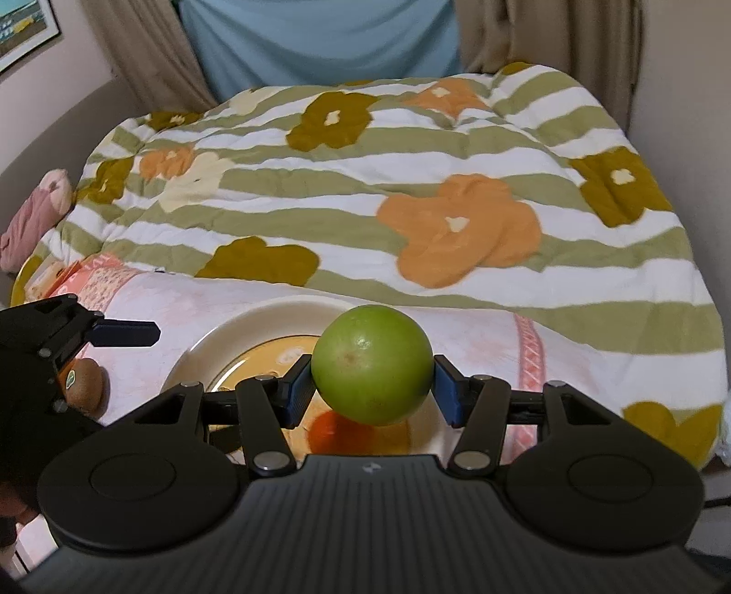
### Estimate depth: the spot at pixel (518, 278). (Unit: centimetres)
47.6 centimeters.

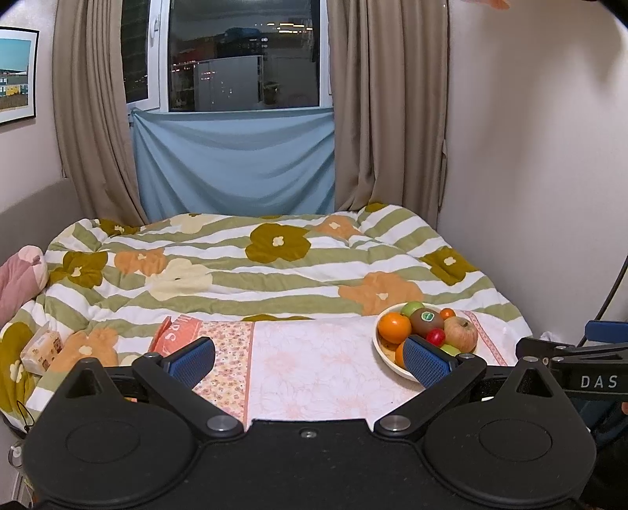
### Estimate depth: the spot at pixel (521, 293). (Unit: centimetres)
100.8 centimeters.

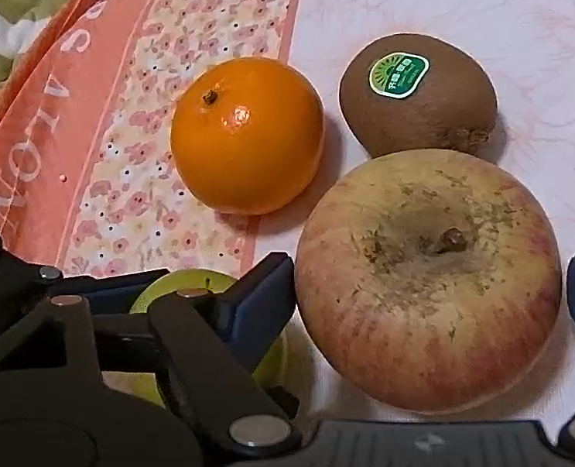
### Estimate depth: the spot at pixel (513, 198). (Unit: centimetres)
12.3 centimeters.

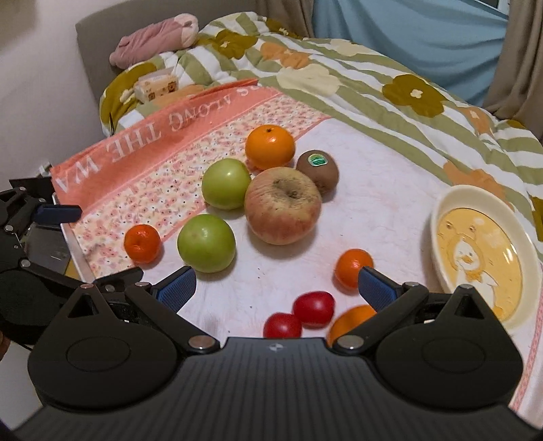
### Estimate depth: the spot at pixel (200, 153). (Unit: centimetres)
33.7 centimeters.

